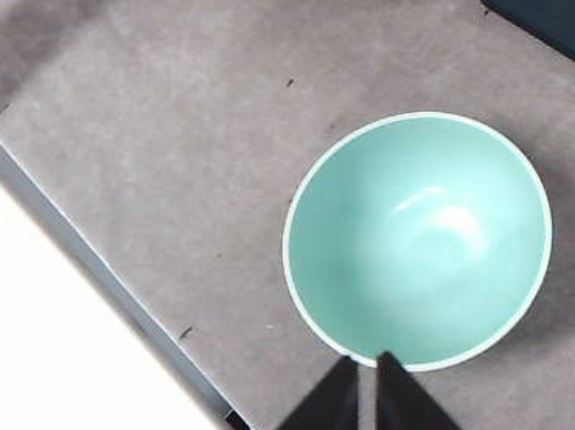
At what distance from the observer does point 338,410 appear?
9.9 centimetres

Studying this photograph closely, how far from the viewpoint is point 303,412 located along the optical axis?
3.90 inches

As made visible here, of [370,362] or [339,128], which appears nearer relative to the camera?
[370,362]

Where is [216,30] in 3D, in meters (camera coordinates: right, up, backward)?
(-0.045, 0.119, -0.457)

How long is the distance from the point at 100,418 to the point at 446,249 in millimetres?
205

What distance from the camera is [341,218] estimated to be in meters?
0.354

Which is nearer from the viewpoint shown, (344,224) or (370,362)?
(370,362)

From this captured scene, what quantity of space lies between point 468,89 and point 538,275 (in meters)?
0.127

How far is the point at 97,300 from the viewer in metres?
0.417

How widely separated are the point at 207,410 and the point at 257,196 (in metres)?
0.119

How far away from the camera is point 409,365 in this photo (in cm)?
30.1

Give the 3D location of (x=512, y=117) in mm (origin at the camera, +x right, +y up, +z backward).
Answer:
(119, 52, -362)

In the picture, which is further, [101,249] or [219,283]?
[101,249]

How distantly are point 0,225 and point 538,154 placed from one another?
33.0cm

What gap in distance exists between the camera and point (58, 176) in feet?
1.513

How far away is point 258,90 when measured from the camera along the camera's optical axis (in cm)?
42.8

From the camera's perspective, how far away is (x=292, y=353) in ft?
1.192

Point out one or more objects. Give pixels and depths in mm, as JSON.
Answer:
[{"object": "teal bowl", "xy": [418, 238], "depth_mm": 355}]
